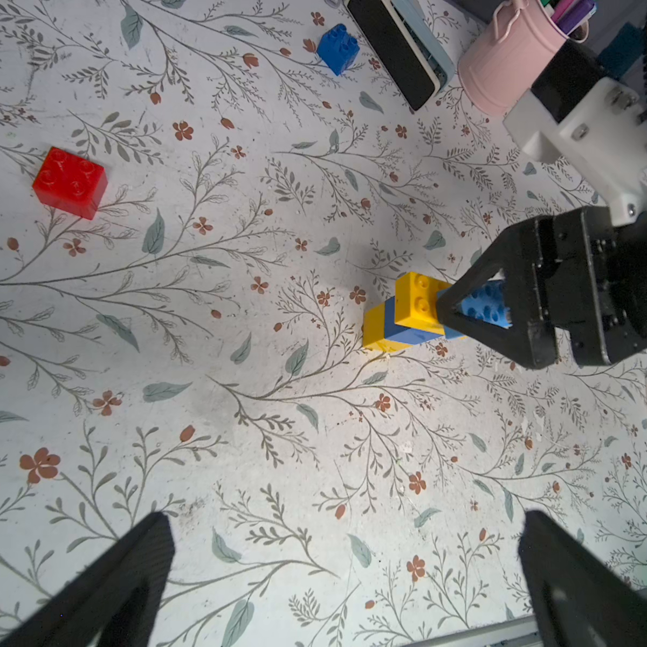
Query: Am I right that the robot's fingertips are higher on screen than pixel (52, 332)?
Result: No.
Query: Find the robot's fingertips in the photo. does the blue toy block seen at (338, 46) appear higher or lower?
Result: The blue toy block seen at (338, 46) is higher in the photo.
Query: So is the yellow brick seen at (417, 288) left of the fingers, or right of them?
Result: The yellow brick seen at (417, 288) lies to the gripper's right.
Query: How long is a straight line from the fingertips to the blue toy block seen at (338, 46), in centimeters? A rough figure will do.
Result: Measured at the fingertips, my distance to the blue toy block seen at (338, 46) is 42 centimeters.
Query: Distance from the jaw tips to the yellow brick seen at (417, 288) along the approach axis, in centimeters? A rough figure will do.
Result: To be level with the yellow brick seen at (417, 288), the gripper must still advance 17 centimeters.
